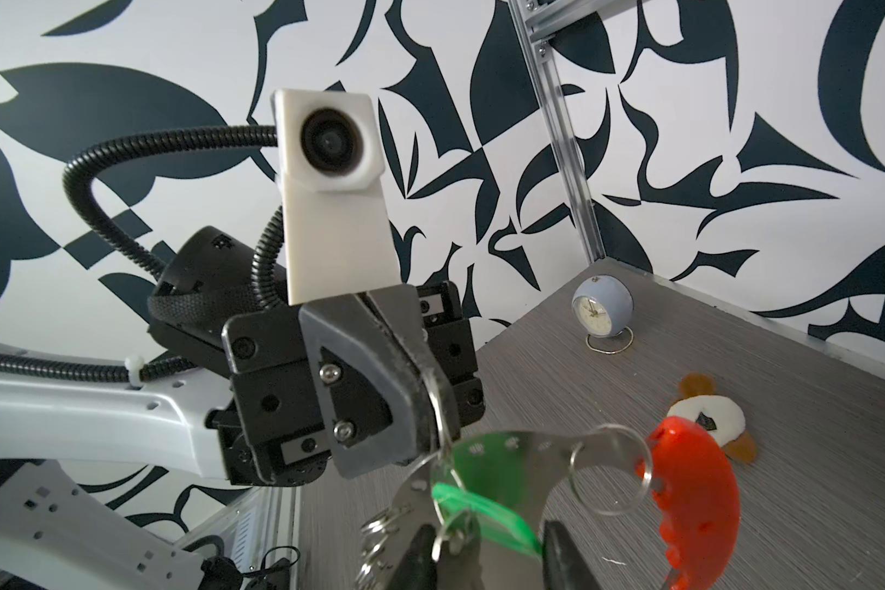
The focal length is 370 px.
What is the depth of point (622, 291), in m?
0.533
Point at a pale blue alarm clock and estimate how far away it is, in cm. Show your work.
Position in the image: (600, 303)
Endpoints: (581, 324), (632, 303)
Size in the image = √((632 - 581)² + (324 - 303)²) = 55 px
Actual size ≈ 8.5 cm
Distance from the camera = focal length · actual size / size in the image = 370 · 8.5 / 55 = 57.2 cm
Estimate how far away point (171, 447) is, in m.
0.239
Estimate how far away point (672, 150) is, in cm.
51.3
